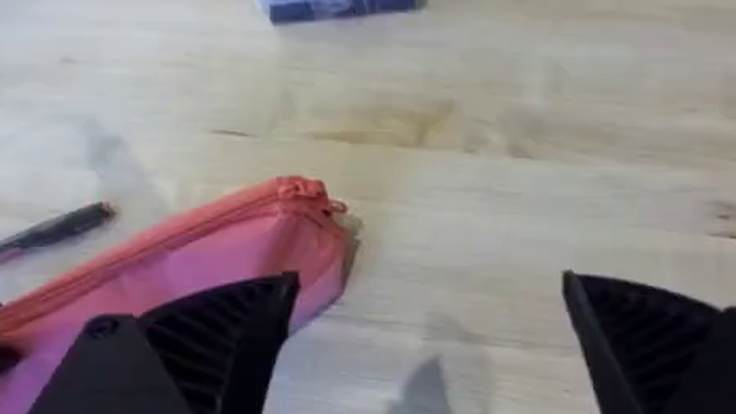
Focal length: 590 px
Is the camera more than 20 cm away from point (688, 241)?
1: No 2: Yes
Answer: 2: Yes
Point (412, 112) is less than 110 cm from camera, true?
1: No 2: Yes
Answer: 2: Yes
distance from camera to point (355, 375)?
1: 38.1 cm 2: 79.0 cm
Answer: 1: 38.1 cm
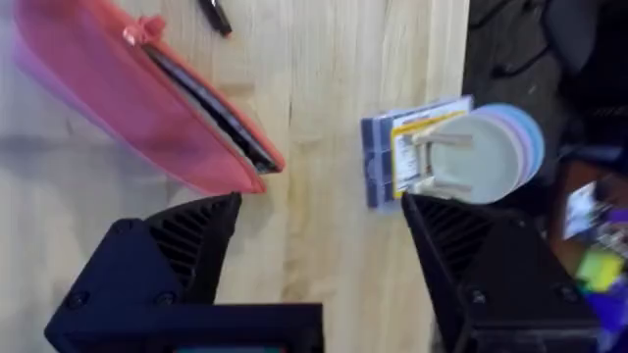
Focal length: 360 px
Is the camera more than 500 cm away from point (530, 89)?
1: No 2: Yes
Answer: 1: No
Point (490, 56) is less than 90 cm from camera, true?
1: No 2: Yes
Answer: 1: No
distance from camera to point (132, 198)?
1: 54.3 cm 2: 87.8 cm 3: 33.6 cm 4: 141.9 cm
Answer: 3: 33.6 cm
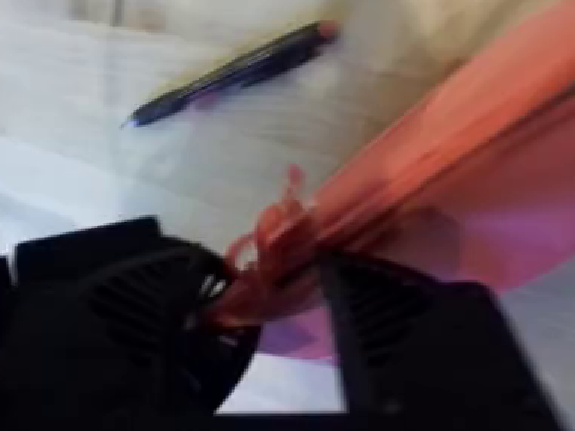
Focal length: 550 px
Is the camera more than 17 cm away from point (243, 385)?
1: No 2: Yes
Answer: 2: Yes
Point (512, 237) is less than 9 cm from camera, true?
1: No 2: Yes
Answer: 1: No
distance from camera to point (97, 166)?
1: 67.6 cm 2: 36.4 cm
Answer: 2: 36.4 cm
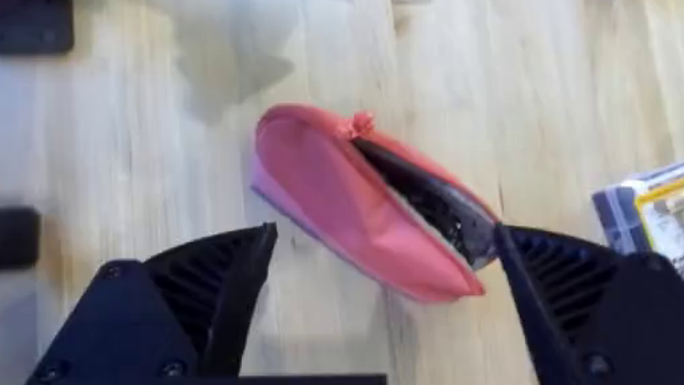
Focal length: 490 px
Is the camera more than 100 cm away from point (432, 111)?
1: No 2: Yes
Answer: 1: No
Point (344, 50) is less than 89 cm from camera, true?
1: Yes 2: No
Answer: 1: Yes
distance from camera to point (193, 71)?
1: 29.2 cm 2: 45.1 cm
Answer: 2: 45.1 cm
